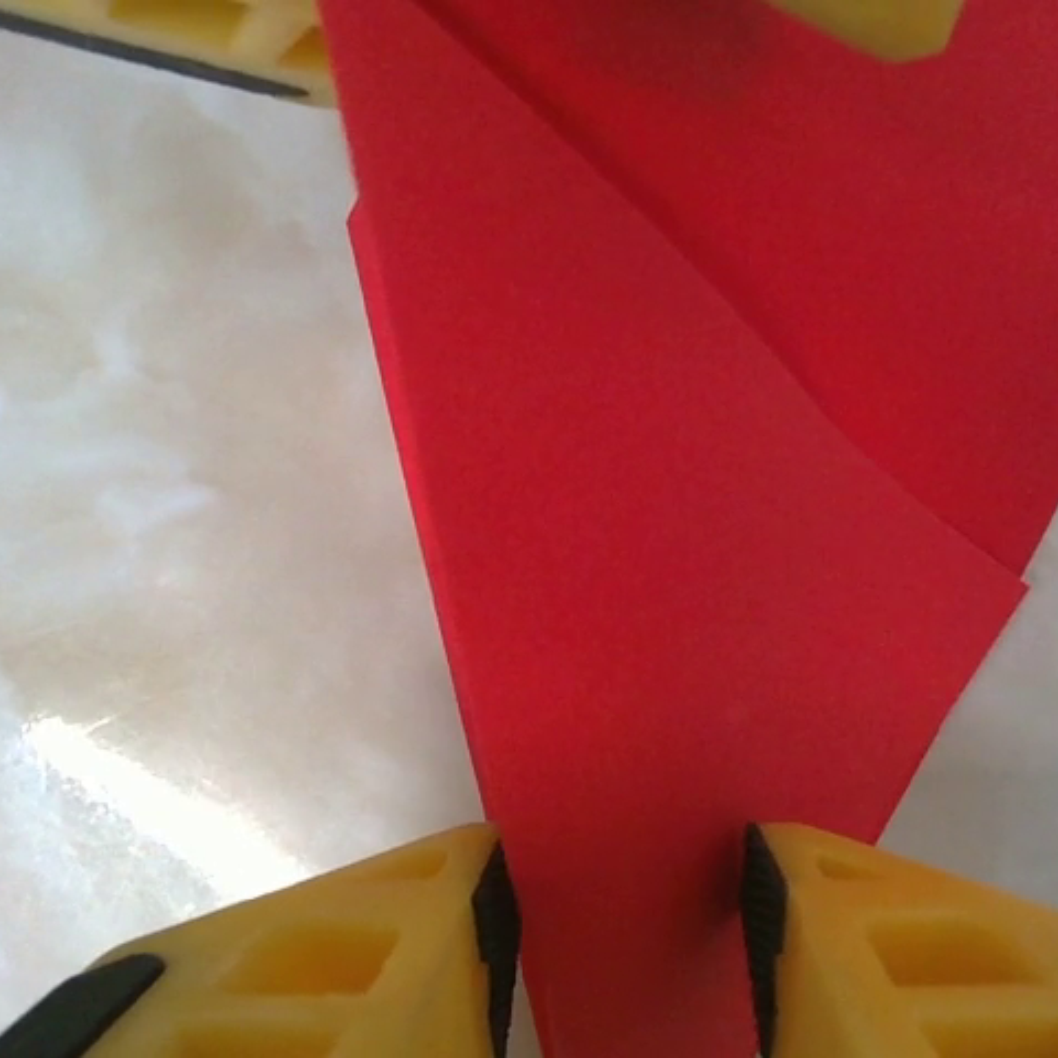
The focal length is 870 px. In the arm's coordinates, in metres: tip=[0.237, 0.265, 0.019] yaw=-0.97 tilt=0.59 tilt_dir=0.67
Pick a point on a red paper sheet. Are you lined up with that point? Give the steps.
Red paper sheet: at (708, 627)
Going straight down, the gripper lands at: (634, 864)
Gap right in the image ≈ 0.009 m
Gap up in the image ≈ 0.025 m
Image right, in the arm's axes = (cos(yaw), sin(yaw)) = (cos(-0.97), sin(-0.97)) = (0.565, -0.825)
Image up, in the arm's axes = (-sin(yaw), cos(yaw)) = (0.825, 0.565)
Move = gap right * image right + gap up * image up = 0.009 * (0.565, -0.825) + 0.025 * (0.825, 0.565) = (0.026, 0.007) m
New position = tip + move = (0.237, 0.265) + (0.026, 0.007) = (0.263, 0.272) m
Length of the move = sqrt(0.026^2 + 0.007^2) = 0.027 m
Lined up (within 0.02 m)? 0.027 >= 0.02, so no
